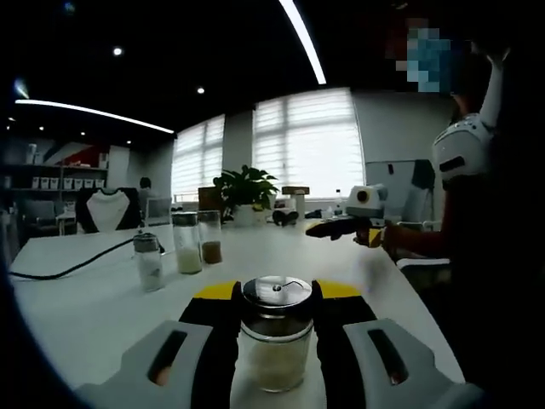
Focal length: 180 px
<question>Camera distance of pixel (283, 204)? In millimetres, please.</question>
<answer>About 2060 millimetres</answer>
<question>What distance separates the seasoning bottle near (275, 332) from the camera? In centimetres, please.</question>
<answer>About 7.8 centimetres</answer>
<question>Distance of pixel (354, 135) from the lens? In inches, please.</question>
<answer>About 88.5 inches</answer>
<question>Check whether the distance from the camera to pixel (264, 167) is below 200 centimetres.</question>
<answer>No</answer>
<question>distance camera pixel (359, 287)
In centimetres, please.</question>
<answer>About 24.7 centimetres</answer>
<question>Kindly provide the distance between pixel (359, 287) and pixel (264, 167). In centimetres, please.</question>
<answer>About 268.1 centimetres</answer>
